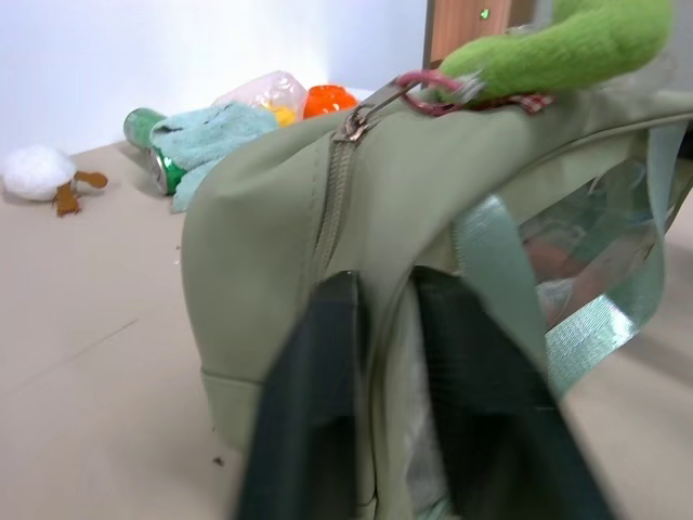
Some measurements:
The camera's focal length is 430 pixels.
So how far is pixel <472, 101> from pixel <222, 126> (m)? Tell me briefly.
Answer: The actual distance between pixel <472, 101> and pixel <222, 126> is close to 0.380 m.
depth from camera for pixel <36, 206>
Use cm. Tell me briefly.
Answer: Seen from the camera, pixel <36, 206> lies at a depth of 42.3 cm.
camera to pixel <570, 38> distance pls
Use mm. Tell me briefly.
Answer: The distance from the camera to pixel <570, 38> is 106 mm.
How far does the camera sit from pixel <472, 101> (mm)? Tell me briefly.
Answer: In this image, the depth of pixel <472, 101> is roughly 123 mm.
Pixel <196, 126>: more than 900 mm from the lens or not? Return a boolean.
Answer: false
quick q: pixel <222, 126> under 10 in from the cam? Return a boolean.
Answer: false
